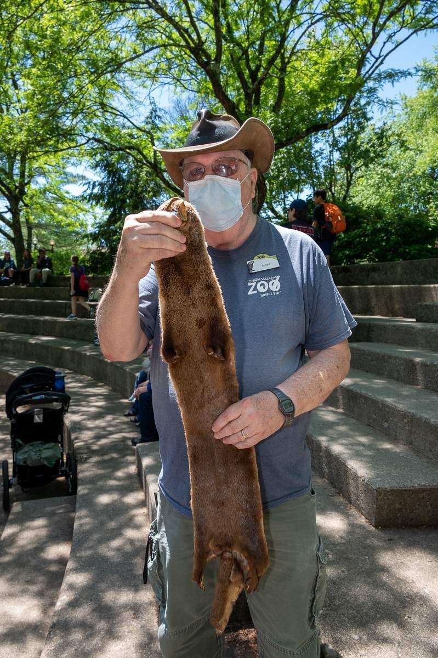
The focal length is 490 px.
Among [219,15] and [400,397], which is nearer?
[400,397]

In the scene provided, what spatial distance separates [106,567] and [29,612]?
64 cm

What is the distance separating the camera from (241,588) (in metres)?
1.51

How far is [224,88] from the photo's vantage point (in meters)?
11.5

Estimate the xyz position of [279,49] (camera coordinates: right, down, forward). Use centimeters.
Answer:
(123, -565, 984)

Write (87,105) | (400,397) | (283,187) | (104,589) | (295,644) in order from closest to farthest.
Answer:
(295,644) < (104,589) < (400,397) < (87,105) < (283,187)

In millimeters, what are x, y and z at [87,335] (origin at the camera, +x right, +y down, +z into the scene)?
(-3559, 171, 13180)

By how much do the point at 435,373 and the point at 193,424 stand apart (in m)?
3.73

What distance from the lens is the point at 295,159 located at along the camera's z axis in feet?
51.5

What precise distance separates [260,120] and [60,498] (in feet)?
14.8

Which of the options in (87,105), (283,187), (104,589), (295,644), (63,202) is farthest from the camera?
(63,202)

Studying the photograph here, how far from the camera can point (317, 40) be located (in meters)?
11.3

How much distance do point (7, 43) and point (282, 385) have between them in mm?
11846

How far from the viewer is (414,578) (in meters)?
2.52

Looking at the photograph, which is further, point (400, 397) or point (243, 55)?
point (243, 55)

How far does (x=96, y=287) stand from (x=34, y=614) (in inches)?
530

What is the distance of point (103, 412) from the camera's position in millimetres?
7289

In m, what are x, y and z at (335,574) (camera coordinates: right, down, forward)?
(0.62, 1.29, 2.57)

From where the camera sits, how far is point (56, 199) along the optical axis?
80.4 ft

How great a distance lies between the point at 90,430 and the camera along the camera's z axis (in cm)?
630

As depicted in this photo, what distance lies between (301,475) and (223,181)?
1124 mm

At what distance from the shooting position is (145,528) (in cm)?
375

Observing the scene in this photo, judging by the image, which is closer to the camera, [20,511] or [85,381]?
[20,511]
